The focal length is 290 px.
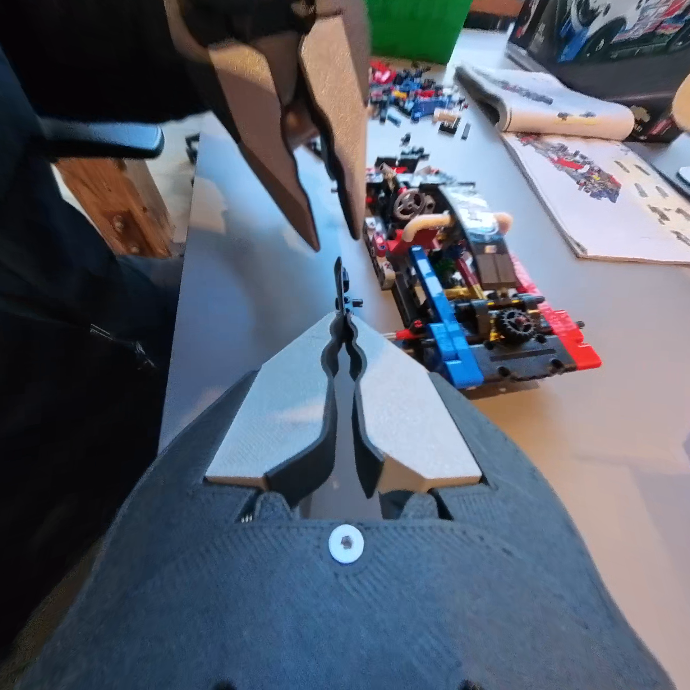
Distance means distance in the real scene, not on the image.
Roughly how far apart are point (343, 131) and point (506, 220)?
122 mm

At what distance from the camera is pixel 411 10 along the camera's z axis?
0.474 metres

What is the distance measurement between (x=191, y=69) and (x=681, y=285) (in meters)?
0.424

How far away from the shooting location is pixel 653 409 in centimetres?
20.1

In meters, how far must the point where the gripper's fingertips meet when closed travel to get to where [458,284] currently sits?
0.102

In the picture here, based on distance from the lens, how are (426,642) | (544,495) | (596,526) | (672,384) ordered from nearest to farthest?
(426,642)
(544,495)
(596,526)
(672,384)

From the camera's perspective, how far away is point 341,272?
166 millimetres

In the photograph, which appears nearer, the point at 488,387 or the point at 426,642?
the point at 426,642

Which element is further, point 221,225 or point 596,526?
point 221,225

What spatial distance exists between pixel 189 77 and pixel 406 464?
31.9cm

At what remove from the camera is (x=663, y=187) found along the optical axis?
1.208 feet

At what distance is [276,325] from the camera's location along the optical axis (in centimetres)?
20.6

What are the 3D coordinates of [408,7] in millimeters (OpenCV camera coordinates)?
(103, -549, 470)

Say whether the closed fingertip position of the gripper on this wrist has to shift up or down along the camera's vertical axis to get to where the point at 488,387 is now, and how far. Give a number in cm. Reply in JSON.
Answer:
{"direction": "down", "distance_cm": 4.3}

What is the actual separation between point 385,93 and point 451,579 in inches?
22.32

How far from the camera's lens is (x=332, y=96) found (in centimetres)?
14.7

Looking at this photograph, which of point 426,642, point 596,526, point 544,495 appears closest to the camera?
point 426,642

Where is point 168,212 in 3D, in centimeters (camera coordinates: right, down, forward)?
(-71.3, -53.4, 116.7)

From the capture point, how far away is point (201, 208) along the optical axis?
0.262 meters

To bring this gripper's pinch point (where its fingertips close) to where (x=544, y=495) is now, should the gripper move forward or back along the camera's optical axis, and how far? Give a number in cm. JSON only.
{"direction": "back", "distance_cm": 9.1}

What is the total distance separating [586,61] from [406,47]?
0.319 meters

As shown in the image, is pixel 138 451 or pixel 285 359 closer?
pixel 285 359

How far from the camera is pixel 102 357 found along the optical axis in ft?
0.640

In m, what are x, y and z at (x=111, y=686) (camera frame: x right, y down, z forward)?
(-0.029, 0.043, 0.036)

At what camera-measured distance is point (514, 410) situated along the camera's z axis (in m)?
0.190

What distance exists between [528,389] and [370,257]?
0.158 metres

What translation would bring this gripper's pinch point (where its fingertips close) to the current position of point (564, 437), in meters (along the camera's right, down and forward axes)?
(0.140, 0.073, 0.031)
